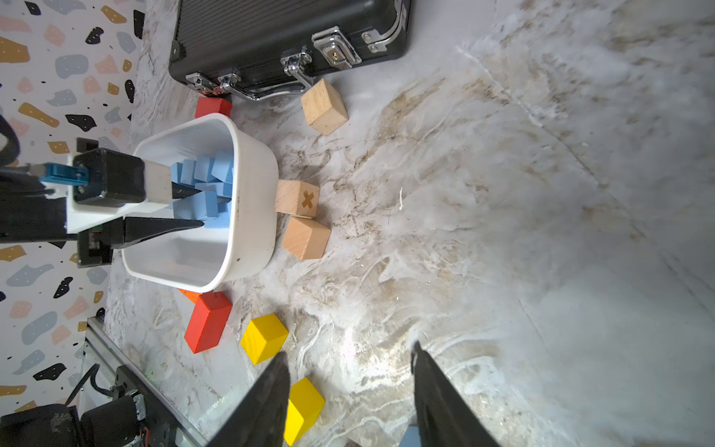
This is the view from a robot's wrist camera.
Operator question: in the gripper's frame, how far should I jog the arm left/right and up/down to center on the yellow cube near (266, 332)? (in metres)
left by 0.09 metres, down by 0.11 metres
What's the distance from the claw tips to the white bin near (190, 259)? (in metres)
~0.35 metres
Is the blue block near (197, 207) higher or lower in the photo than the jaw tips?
higher
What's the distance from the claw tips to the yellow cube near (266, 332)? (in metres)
~0.18 metres
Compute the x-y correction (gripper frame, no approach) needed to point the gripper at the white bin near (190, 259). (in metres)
left by 0.23 metres, down by 0.12 metres
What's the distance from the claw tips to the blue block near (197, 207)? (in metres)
~0.27 metres
